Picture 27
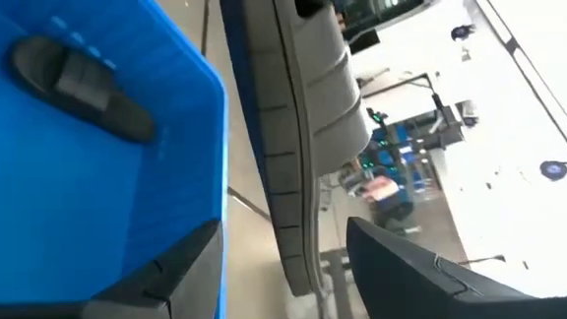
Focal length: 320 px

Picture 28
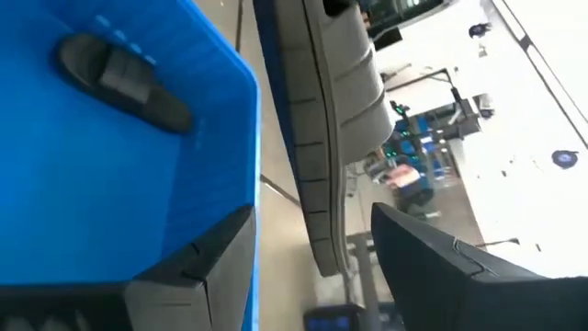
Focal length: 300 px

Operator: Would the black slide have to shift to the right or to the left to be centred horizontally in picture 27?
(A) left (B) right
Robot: (B) right
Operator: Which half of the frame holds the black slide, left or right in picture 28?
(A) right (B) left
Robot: (B) left
